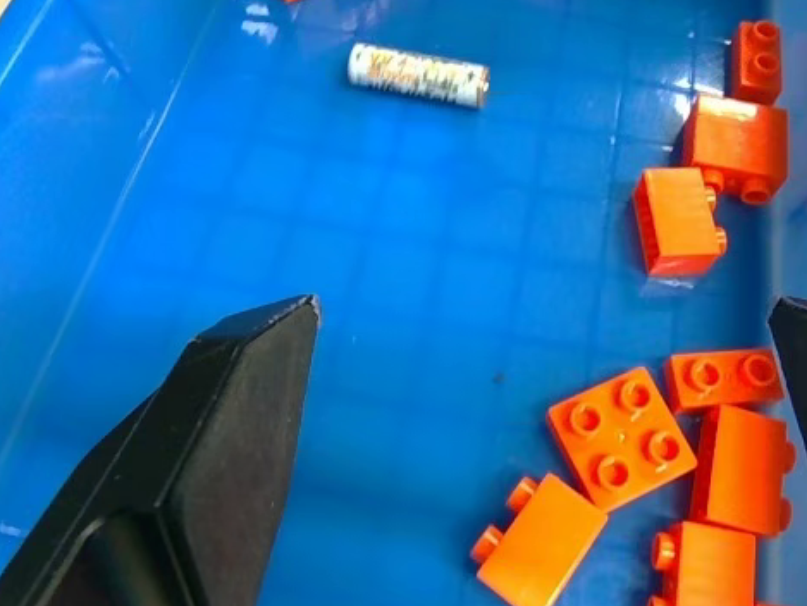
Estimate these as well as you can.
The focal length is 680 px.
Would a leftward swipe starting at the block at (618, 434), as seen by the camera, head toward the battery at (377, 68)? Yes
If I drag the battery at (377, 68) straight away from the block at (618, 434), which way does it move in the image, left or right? Left
